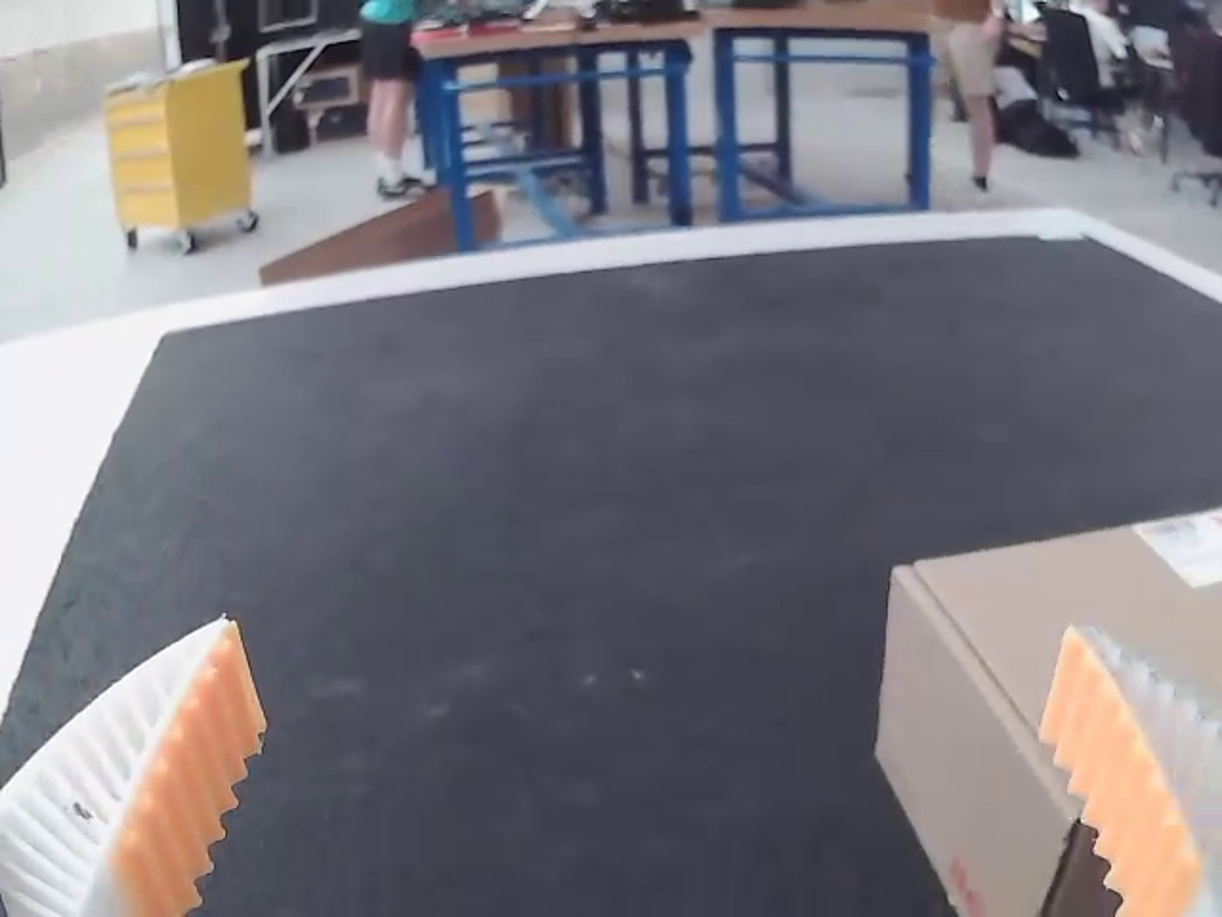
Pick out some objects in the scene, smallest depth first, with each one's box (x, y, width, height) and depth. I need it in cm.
1. brown cardboard box: [876, 514, 346, 403], 30.3 cm
2. brown wooden board: [260, 189, 242, 98], 326.2 cm
3. yellow tool cabinet: [105, 61, 153, 193], 434.6 cm
4. black bag: [997, 99, 82, 60], 608.9 cm
5. black office chair: [1039, 8, 86, 139], 626.0 cm

